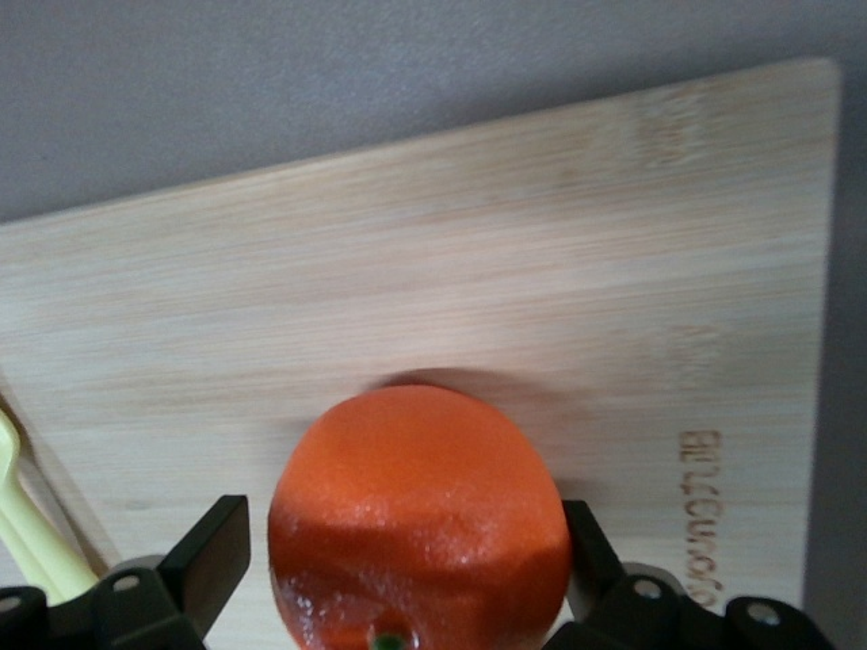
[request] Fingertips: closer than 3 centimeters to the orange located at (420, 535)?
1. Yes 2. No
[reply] 2. No
